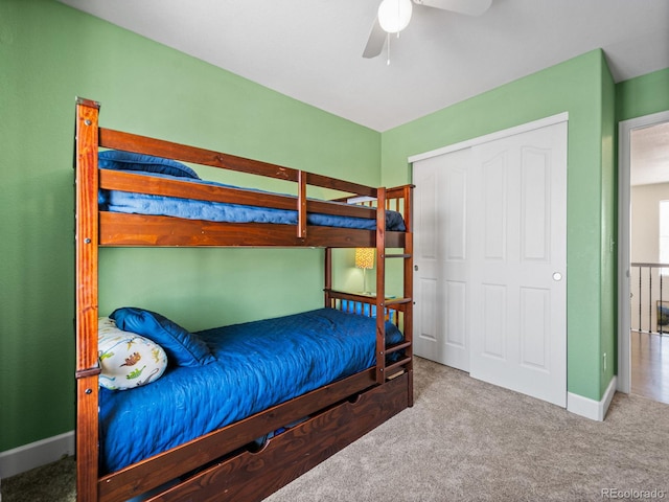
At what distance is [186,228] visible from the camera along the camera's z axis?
1229 mm

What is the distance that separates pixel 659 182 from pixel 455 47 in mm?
6313

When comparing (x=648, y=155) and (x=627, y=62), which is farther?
(x=648, y=155)

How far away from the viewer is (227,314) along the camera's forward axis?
2.35 m

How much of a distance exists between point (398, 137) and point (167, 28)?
2382 millimetres

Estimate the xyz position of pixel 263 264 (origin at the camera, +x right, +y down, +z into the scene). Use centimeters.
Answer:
(-60, 11, 257)

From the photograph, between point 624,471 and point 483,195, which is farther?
point 483,195

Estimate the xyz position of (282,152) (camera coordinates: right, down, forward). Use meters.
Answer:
(-0.47, -0.89, 2.73)

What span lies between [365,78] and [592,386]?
2.86m

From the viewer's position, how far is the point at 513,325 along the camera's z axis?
256 centimetres

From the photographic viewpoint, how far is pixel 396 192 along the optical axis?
93.7 inches

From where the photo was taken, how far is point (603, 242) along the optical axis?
7.14ft

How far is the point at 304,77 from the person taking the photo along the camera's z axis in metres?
2.48

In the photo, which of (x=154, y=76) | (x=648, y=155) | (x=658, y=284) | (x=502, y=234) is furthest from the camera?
(x=658, y=284)

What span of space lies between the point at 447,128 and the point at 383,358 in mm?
2326

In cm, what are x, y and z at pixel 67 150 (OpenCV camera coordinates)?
(-154, -58, 175)

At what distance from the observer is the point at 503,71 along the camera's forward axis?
2416 millimetres

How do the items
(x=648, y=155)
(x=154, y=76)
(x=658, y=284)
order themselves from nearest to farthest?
(x=154, y=76)
(x=648, y=155)
(x=658, y=284)

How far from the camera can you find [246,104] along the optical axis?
8.15 feet

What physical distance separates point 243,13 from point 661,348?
210 inches

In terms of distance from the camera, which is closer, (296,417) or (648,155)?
(296,417)

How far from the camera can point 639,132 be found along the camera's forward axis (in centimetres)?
317

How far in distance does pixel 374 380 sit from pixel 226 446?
1023 millimetres
